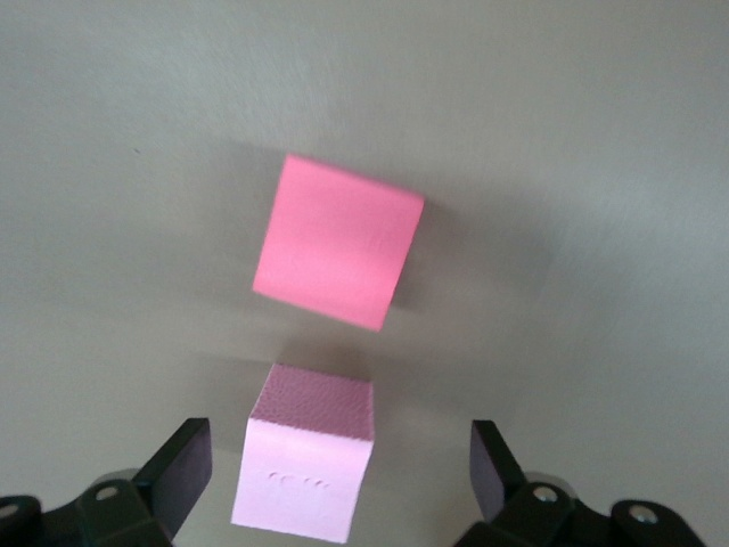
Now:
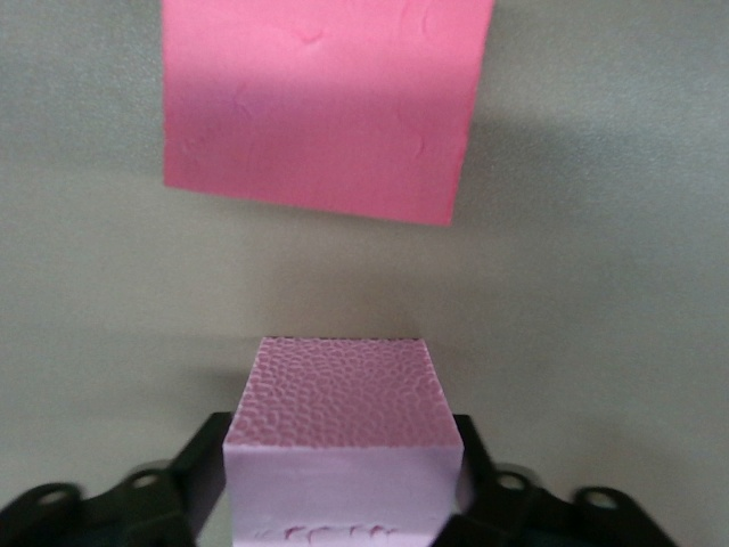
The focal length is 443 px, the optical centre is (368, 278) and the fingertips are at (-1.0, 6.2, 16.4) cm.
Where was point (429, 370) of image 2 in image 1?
[369, 401]
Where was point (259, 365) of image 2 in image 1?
[270, 379]
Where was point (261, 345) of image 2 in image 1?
[272, 368]
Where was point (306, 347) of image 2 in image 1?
[299, 374]
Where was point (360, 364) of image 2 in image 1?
[329, 390]
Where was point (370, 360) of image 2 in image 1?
[336, 389]
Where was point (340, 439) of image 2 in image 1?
[310, 427]
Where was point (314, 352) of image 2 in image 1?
[304, 378]
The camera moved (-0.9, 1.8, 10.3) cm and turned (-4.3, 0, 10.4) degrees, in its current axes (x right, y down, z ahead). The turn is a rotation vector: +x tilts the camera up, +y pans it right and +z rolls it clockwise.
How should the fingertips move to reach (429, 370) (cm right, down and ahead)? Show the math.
Same point in image 1: (369, 401)
Lens distortion: small
With the camera's turn undone = (369, 401) rotated by (4.3, 0, -10.4) degrees = (388, 364)
Disparity in x = 388 − 429 = -41 px
Pixels from centre = 388 − 368 = 20 px
Depth = (focal length × move right − pixels from centre × move ahead) / disparity = (443 × (-0.9) − 20 × 10.3) / (-41) = (-398.7 − 206) / (-41) = -604.7 / (-41) = 14.7 cm
Right of the camera = (x − centre x) × depth / focal length = (429 − 368) × 14.7 / 443 = 2.0 cm
Down from the camera = (y − centre y) × depth / focal length = (370 − 278) × 14.7 / 443 = 3.1 cm
Offset = (right, down, depth) − fingertips = (2.0, 3.1, 14.7) − (-1.0, 6.2, 16.4) = (3.0, -3.1, -1.7) cm
Between the fingers? no
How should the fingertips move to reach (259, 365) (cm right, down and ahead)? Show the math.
Same point in image 1: (270, 379)
Lens distortion: small
With the camera's turn undone = (270, 379) rotated by (4.3, 0, -10.4) degrees = (288, 360)
Disparity in x = 288 − 259 = 29 px
Pixels from centre = 288 − 368 = -80 px
Depth = (focal length × move right − pixels from centre × move ahead) / disparity = (443 × (-0.9) − (-80) × 10.3) / 29 = (-398.7 − (-824)) / 29 = 425.3 / 29 = 14.7 cm
Right of the camera = (x − centre x) × depth / focal length = (259 − 368) × 14.7 / 443 = -3.6 cm
Down from the camera = (y − centre y) × depth / focal length = (365 − 278) × 14.7 / 443 = 2.9 cm
Offset = (right, down, depth) − fingertips = (-3.6, 2.9, 14.7) − (-1.0, 6.2, 16.4) = (-2.6, -3.3, -1.7) cm
Between the fingers? no
